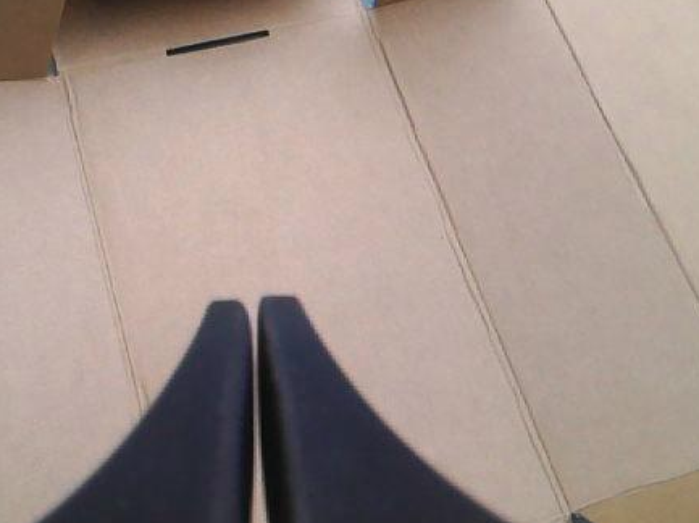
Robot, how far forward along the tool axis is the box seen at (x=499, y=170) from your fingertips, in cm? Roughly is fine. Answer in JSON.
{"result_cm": 30}
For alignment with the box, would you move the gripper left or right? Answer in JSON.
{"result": "right"}
